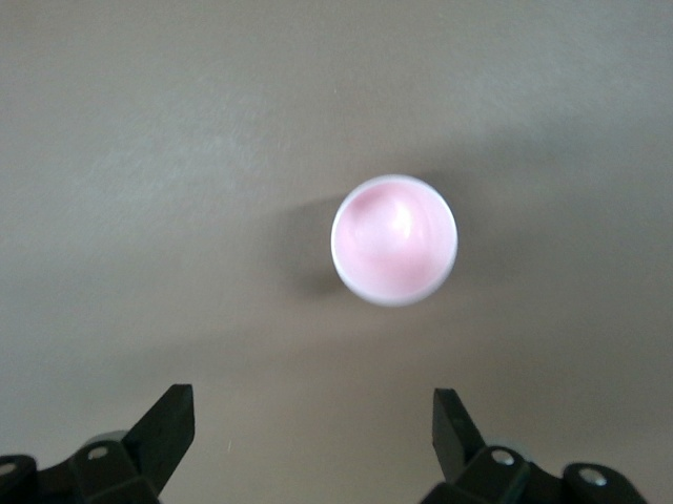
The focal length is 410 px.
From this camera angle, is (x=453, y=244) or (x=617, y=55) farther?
(x=617, y=55)

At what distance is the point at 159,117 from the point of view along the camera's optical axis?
304 millimetres

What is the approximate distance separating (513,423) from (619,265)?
0.550 feet

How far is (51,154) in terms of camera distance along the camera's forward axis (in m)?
0.307

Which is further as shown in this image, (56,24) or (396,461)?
(396,461)

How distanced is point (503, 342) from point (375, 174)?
183 millimetres

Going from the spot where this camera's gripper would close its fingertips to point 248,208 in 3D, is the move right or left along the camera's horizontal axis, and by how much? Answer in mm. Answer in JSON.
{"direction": "left", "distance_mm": 61}

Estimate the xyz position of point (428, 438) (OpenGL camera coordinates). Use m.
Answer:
(0.081, -0.166, -0.370)

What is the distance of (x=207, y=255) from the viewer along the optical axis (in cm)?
32.8

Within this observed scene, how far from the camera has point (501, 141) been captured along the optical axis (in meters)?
0.317

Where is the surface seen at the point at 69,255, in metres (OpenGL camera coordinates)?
(-0.217, 0.001, -0.324)

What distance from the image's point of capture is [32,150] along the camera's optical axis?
30.6 centimetres

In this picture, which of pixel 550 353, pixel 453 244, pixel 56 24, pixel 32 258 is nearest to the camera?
pixel 453 244

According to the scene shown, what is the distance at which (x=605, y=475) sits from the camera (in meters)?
0.097

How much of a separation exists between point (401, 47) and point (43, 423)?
0.433 meters

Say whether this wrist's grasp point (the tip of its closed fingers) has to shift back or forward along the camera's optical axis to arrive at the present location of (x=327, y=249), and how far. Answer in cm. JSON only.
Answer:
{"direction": "forward", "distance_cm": 16.6}

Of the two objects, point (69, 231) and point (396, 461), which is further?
point (396, 461)

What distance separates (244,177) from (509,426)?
0.320m

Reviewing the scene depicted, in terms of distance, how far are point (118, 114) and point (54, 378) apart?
0.229 m

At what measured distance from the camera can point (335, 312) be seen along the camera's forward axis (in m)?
0.342

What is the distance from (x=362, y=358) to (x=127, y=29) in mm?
311

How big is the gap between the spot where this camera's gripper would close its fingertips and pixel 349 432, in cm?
22.4

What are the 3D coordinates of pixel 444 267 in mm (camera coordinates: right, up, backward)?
(65, -7, -256)

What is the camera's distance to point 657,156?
0.323 meters

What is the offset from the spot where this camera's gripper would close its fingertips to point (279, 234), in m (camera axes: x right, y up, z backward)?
(-0.038, 0.080, -0.162)

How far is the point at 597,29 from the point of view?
0.989ft

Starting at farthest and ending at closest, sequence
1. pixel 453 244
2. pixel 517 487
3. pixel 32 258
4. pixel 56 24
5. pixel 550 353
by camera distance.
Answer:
1. pixel 550 353
2. pixel 32 258
3. pixel 56 24
4. pixel 453 244
5. pixel 517 487
